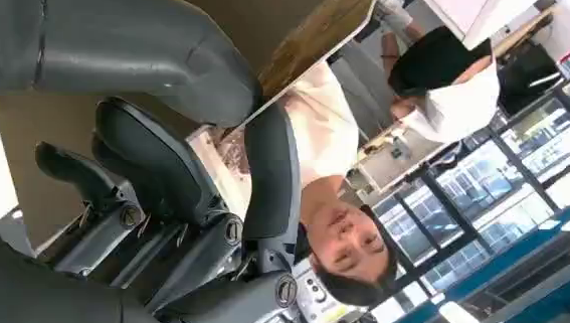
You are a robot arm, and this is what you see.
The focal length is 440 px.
Is the camera closer to the point at (x=418, y=146) than to the point at (x=47, y=99)? nope
Is the camera closer to the point at (x=535, y=140) than to the point at (x=76, y=130)? nope
Is the camera closer to the point at (x=483, y=92) than to the point at (x=558, y=125)? yep
Tell me the distance between the camera and the point at (x=560, y=315). Use meters. Approximately 3.55 m.
The point at (x=483, y=92) to the point at (x=535, y=140), how far? Use meters. I'd say 3.02 m.
How far from the point at (x=558, y=125) is the point at (x=47, y=99)? Use meters. approx 4.87 m
